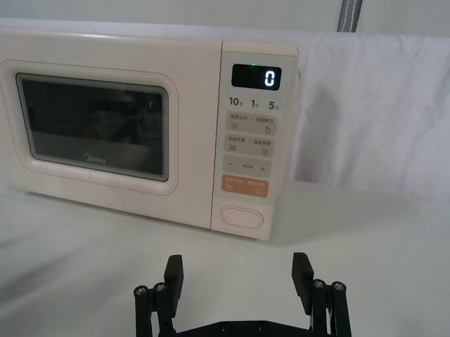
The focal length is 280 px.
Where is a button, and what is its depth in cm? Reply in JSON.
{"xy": [240, 217], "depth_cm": 36.1}
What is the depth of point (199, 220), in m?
0.380
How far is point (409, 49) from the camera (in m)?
0.529
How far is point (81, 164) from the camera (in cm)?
40.0
